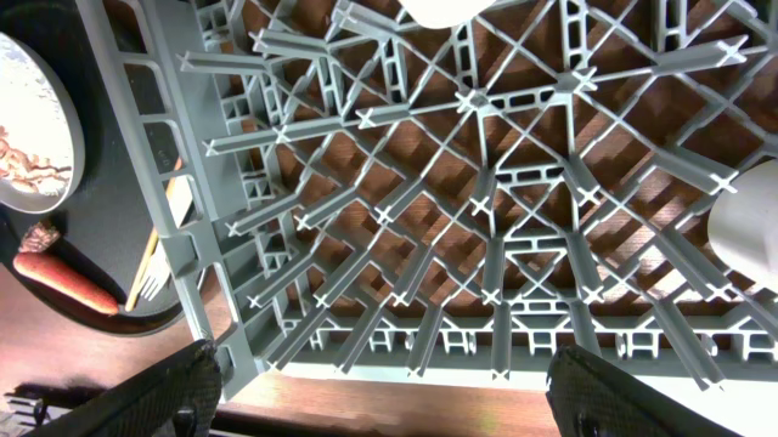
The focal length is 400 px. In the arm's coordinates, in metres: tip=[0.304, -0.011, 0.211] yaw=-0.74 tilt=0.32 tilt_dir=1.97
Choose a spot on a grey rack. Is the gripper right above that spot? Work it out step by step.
Grey rack: at (486, 206)
Where the gripper would land: (471, 183)
Offset right in the picture ≈ 0.015 m
Offset up in the picture ≈ -0.001 m
Picture right, in the arm's axes = (cos(yaw), sin(yaw)) = (cos(-0.74), sin(-0.74)) = (0.738, -0.674)
Picture up, in the arm's axes = (-sin(yaw), cos(yaw)) = (0.674, 0.738)
Move = offset right × picture right + offset up × picture up = 0.015 × (0.738, -0.674) + (-0.001) × (0.674, 0.738) = (0.010, -0.011) m
Target = tip + move = (0.304, -0.011) + (0.010, -0.011) = (0.314, -0.022) m
Distance to move = √(0.010² + (-0.011)²) = 0.015 m
Lined up (within 0.02 m)? 0.015 < 0.02, so yes
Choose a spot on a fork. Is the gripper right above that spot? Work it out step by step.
Fork: at (152, 279)
Where the gripper would land: (471, 183)
Offset right in the picture ≈ -0.331 m
Offset up in the picture ≈ -0.127 m
Picture right, in the arm's axes = (cos(yaw), sin(yaw)) = (cos(-0.74), sin(-0.74)) = (0.738, -0.674)
Picture up, in the arm's axes = (-sin(yaw), cos(yaw)) = (0.674, 0.738)
Move = offset right × picture right + offset up × picture up = -0.331 × (0.738, -0.674) + (-0.127) × (0.674, 0.738) = (-0.330, 0.129) m
Target = tip + move = (0.304, -0.011) + (-0.330, 0.129) = (-0.026, 0.118) m
Distance to move = √((-0.330)² + 0.129²) = 0.354 m
Lined up (within 0.02 m)? 0.354 ≥ 0.02, so no
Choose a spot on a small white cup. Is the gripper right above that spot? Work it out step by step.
Small white cup: at (748, 237)
Where the gripper would land: (471, 183)
Offset right in the picture ≈ 0.148 m
Offset up in the picture ≈ -0.007 m
Picture right, in the arm's axes = (cos(yaw), sin(yaw)) = (cos(-0.74), sin(-0.74)) = (0.738, -0.674)
Picture up, in the arm's axes = (-sin(yaw), cos(yaw)) = (0.674, 0.738)
Move = offset right × picture right + offset up × picture up = 0.148 × (0.738, -0.674) + (-0.007) × (0.674, 0.738) = (0.105, -0.105) m
Target = tip + move = (0.304, -0.011) + (0.105, -0.105) = (0.409, -0.116) m
Distance to move = √(0.105² + (-0.105)²) = 0.148 m
Lined up (within 0.02 m)? 0.148 ≥ 0.02, so no
